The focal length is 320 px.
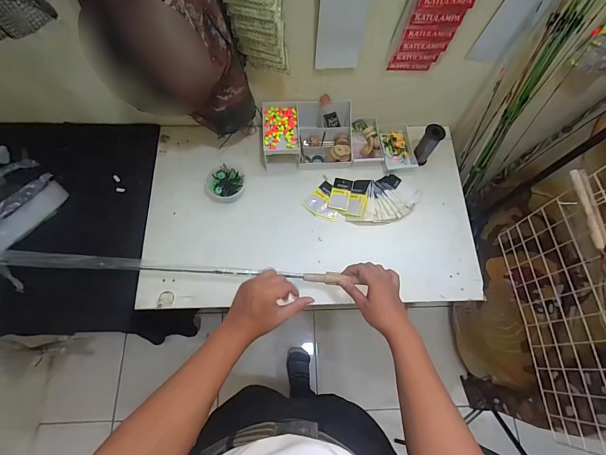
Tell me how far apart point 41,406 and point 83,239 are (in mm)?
939

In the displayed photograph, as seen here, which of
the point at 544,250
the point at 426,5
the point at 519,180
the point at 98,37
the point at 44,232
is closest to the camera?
the point at 98,37

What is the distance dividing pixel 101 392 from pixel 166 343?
27.9 cm

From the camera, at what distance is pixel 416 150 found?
0.849 m

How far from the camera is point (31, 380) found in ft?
3.932

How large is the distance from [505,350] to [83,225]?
1.314 meters

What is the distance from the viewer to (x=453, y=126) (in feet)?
2.988

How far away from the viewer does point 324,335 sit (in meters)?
1.344

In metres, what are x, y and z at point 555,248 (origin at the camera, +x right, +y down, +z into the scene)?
(0.668, 0.055, 0.851)

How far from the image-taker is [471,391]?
1.288 metres

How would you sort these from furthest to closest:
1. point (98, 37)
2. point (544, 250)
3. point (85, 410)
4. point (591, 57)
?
point (85, 410)
point (544, 250)
point (591, 57)
point (98, 37)

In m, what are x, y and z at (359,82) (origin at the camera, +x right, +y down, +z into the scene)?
(0.135, -0.343, 0.762)

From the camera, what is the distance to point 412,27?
2.024ft

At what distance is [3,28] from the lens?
376 mm

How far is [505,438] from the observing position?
0.999 meters

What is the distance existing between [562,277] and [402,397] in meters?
0.685

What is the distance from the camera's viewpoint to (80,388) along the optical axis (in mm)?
1253

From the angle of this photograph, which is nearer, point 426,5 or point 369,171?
point 426,5

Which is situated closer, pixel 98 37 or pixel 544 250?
pixel 98 37

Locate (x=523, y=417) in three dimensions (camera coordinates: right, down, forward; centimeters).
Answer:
(68.9, 59.5, 100.5)

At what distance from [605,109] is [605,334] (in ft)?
1.757

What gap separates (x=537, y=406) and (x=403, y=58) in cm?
104.5

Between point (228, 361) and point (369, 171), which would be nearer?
point (228, 361)
